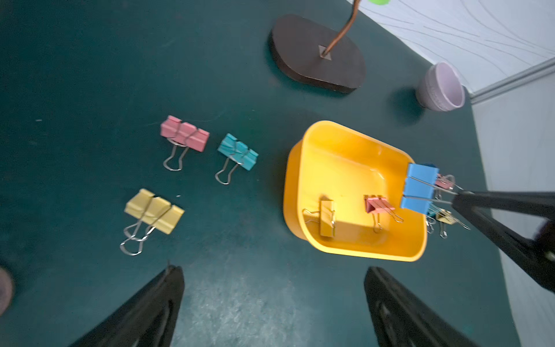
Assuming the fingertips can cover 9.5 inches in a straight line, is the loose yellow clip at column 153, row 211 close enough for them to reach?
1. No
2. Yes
2
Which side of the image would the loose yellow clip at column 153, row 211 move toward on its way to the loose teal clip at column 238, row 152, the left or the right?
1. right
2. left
1
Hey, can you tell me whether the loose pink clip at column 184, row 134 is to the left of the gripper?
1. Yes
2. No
1
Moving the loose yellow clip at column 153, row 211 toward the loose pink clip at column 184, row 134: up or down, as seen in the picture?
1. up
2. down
1
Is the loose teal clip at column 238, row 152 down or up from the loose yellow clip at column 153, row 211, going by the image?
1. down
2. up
2
